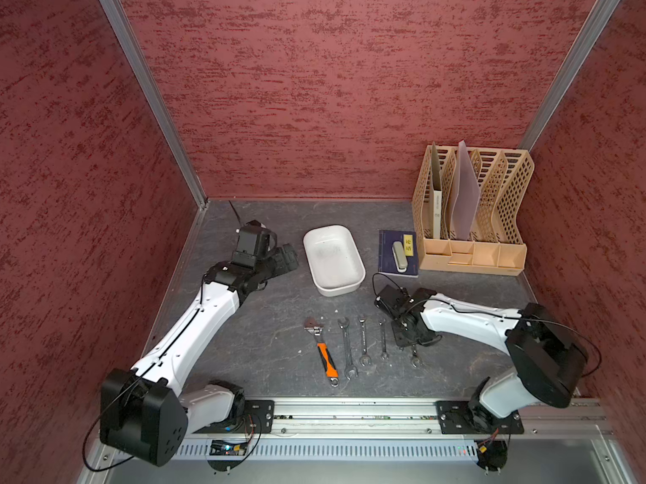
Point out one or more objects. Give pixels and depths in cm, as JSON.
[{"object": "medium silver combination wrench", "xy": [365, 360], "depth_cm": 84.2}, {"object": "small silver combination wrench", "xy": [384, 353], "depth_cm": 86.0}, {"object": "translucent plastic folder sheet", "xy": [465, 205], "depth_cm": 97.5}, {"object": "white booklet in organizer", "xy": [438, 194], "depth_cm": 85.8}, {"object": "beige stapler", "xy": [397, 250], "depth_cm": 103.5}, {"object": "dark blue notebook", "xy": [386, 264], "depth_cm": 103.5}]
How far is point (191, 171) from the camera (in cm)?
112.8
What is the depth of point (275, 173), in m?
1.17
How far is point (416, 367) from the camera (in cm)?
83.1
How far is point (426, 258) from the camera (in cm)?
97.1
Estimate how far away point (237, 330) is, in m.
0.90
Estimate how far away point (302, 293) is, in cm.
97.2
